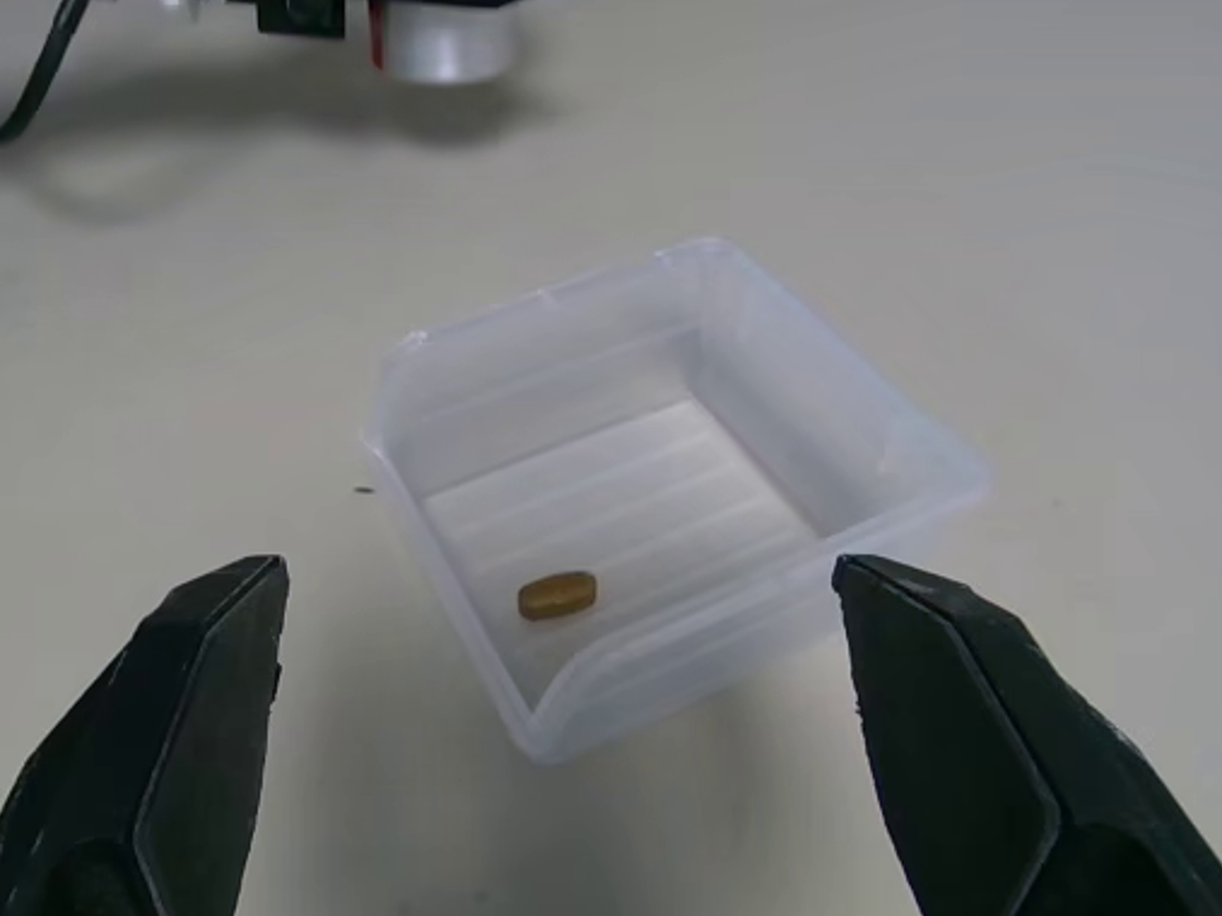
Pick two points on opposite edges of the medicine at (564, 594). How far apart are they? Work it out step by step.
Real size ~ 1.8 cm
Endpoints: (518, 606), (597, 586)
Size in pixels = sqrt((597 - 518)**2 + (606 - 586)**2) = 81 px
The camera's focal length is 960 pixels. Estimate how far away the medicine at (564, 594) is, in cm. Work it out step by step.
Distance = focal length * real size / size in pixels = 960 * 1.8 / 81 = 21.3 cm
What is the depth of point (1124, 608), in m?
0.21
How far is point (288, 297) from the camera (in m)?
0.29
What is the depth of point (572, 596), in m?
0.21
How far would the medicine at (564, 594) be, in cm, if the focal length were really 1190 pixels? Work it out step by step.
Distance = focal length * real size / size in pixels = 1190 * 1.8 / 81 = 26.4 cm
